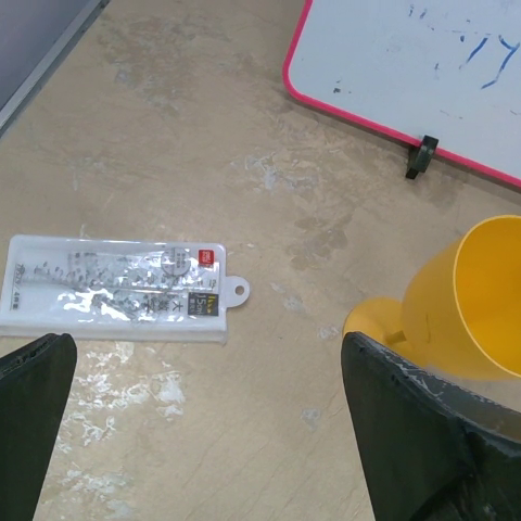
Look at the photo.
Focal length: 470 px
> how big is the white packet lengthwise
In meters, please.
0.192
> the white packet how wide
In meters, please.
0.078
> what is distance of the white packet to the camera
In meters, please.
0.369
